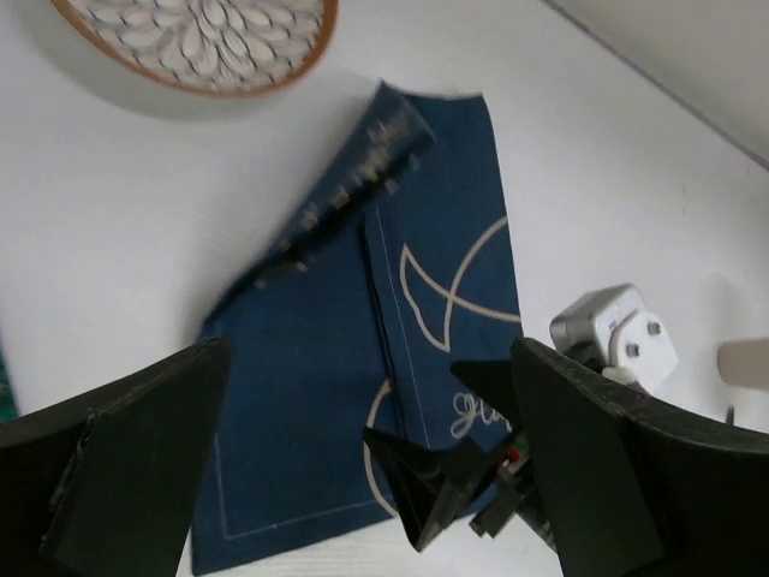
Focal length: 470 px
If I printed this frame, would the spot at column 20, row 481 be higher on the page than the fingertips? No.
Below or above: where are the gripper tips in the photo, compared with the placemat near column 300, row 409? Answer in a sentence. In the photo, the gripper tips are above the placemat near column 300, row 409.
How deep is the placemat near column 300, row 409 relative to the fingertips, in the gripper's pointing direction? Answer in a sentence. The forward distance from the fingertips along the gripper's pointing direction to the placemat near column 300, row 409 is 8 cm.
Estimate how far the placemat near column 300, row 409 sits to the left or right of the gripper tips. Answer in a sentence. The lateral shift required before the jaws line up with the placemat near column 300, row 409 is 6 cm left.
